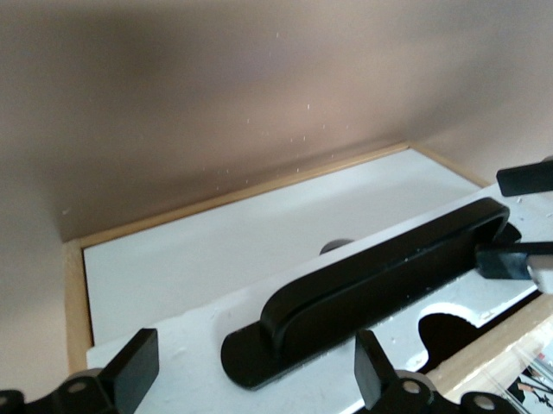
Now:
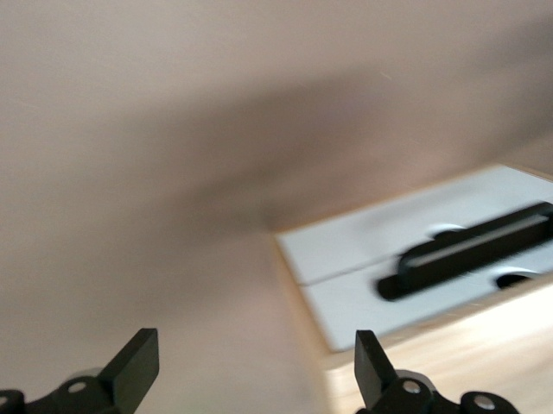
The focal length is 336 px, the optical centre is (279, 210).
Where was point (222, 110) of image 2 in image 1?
out of view
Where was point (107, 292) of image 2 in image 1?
out of view
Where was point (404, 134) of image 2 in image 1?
[293, 93]
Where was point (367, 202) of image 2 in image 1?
[233, 192]
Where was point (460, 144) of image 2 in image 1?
[366, 117]
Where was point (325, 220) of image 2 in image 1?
[164, 219]
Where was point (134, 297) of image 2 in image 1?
out of view
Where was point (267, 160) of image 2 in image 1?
[33, 116]
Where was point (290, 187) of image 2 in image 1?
[94, 168]
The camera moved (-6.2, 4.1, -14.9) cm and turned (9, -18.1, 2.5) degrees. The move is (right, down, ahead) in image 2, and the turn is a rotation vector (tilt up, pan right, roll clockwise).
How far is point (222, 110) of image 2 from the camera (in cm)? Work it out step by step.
Same point in image 1: out of view, so can't triangulate
Estimated depth ≈ 34.3 cm
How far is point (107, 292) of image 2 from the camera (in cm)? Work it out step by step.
Same point in image 1: out of view, so can't triangulate
Estimated depth ≈ 39.1 cm
